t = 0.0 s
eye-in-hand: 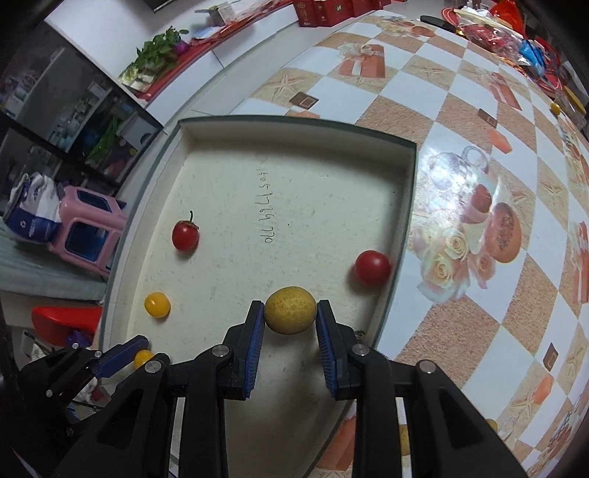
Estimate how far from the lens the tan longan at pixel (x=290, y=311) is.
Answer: 108 millimeters
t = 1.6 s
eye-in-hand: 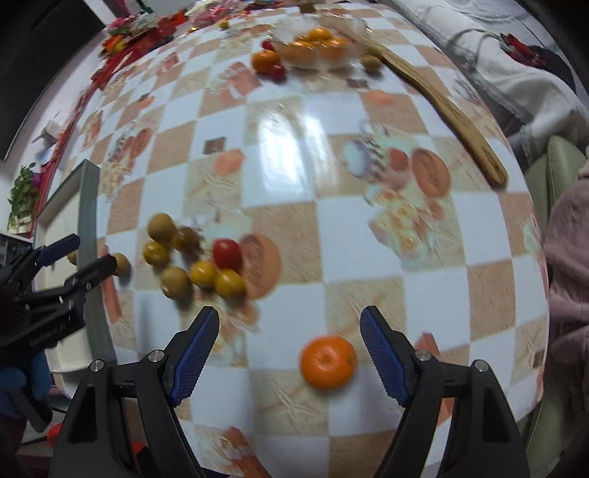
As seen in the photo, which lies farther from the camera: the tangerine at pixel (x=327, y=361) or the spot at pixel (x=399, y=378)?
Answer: the tangerine at pixel (x=327, y=361)
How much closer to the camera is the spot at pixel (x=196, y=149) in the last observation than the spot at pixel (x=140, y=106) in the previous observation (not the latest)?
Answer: 663 millimeters
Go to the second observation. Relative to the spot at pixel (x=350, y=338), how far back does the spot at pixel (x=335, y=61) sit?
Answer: 28 millimeters
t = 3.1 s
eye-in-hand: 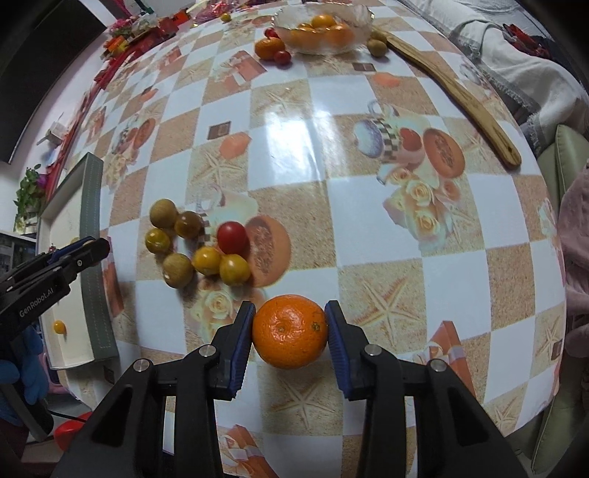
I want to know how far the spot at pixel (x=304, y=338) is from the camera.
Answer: 92 millimeters
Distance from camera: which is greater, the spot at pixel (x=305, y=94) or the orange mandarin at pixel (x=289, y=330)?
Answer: the spot at pixel (x=305, y=94)
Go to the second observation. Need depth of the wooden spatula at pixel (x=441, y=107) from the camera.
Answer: 165 millimeters
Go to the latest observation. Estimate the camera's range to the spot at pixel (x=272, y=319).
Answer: 97 millimeters
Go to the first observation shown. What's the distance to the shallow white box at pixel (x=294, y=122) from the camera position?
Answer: 146 millimeters
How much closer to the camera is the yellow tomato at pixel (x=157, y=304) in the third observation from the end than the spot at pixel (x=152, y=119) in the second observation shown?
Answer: 87 millimeters
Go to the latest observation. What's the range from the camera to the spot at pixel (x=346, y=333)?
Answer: 85 millimeters
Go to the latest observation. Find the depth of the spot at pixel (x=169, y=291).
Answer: 177 millimeters
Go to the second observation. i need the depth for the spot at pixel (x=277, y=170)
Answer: 190 millimeters
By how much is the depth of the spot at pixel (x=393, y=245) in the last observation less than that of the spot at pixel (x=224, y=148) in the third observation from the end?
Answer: 44 millimeters
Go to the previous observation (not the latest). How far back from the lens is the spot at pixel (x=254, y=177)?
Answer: 192 millimeters
